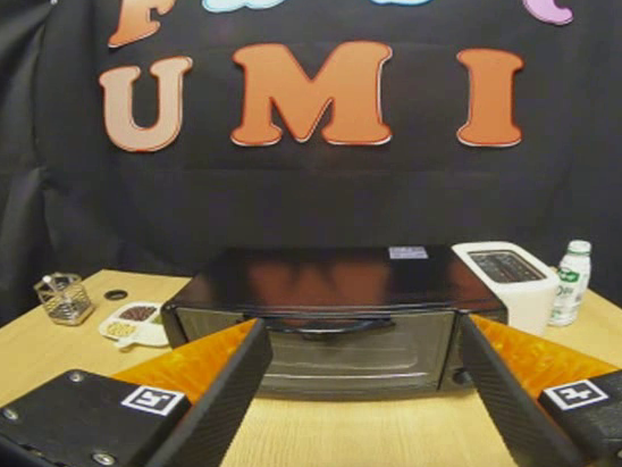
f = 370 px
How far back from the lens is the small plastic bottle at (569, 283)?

18.3 inches

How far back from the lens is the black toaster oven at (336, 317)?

14.3 inches

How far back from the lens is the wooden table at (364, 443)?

13.9 inches

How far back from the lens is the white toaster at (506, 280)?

18.2 inches

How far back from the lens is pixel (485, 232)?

30.5 inches

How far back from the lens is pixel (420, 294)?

15.6 inches

